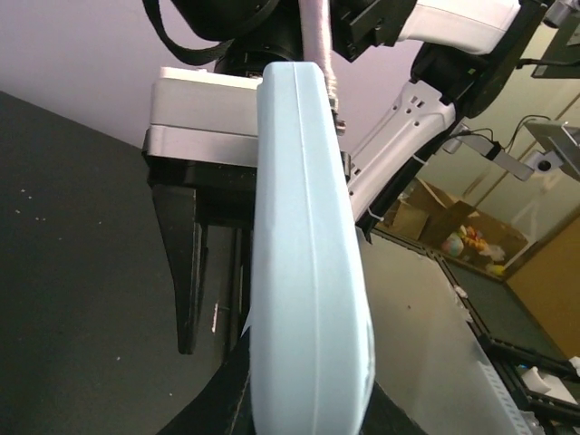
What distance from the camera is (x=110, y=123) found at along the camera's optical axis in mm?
652

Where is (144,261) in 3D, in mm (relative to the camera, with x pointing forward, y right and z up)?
(445, -184, -52)

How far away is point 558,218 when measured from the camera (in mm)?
3052

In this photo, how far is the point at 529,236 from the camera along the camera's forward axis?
3143 millimetres

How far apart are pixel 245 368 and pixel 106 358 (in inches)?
12.74

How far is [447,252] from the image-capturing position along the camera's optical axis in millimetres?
3136

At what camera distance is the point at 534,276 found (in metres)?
3.06

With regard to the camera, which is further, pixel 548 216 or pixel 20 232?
pixel 548 216

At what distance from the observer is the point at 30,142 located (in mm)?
507

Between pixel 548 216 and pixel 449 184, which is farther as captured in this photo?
pixel 548 216

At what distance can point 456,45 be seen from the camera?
337 millimetres

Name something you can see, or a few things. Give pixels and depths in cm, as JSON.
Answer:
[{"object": "tan board", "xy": [553, 281], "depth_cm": 291.7}]

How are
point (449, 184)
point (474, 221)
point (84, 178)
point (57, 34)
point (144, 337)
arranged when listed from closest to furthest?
1. point (144, 337)
2. point (84, 178)
3. point (57, 34)
4. point (449, 184)
5. point (474, 221)

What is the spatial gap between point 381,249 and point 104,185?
22.88 inches

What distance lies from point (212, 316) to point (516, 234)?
11.106 ft

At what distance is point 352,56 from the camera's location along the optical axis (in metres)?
0.22

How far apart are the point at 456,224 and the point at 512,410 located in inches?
104.01

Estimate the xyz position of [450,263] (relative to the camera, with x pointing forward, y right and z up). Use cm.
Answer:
(305.0, 137.6, -37.2)
